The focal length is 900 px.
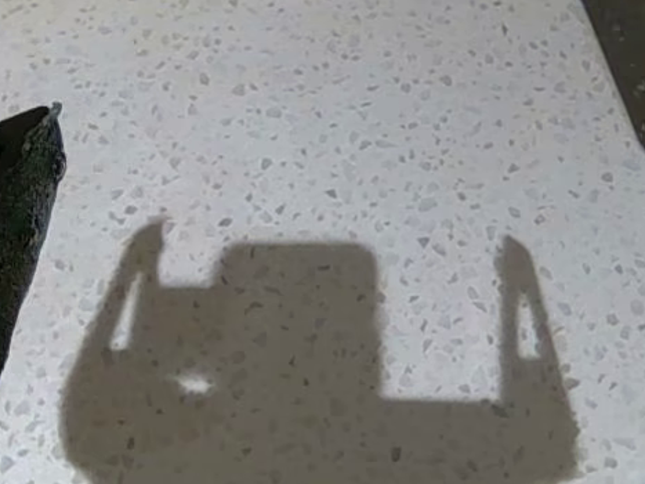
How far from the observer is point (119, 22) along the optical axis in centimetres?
32.1

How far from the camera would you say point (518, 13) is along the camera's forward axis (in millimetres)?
318

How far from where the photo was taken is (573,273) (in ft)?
0.927

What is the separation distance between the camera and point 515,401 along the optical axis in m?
0.266

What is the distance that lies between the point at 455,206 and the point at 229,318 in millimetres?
81

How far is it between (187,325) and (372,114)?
0.311ft

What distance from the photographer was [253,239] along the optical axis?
11.30 inches

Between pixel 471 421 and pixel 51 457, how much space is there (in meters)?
0.122

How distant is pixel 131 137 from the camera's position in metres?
0.302

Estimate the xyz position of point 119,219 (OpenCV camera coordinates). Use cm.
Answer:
(-6.6, -0.7, 29.0)

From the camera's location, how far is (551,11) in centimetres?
31.8

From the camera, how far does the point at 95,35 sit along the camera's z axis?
1.046 ft

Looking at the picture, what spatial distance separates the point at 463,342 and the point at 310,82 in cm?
10.4

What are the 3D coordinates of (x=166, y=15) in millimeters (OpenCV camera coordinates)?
(-57, -82, 322)

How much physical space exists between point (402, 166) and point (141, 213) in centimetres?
8.7

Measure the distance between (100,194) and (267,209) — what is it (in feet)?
0.181

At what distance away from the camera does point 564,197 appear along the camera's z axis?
0.963 feet

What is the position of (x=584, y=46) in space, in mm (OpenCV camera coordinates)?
(92, -69, 313)
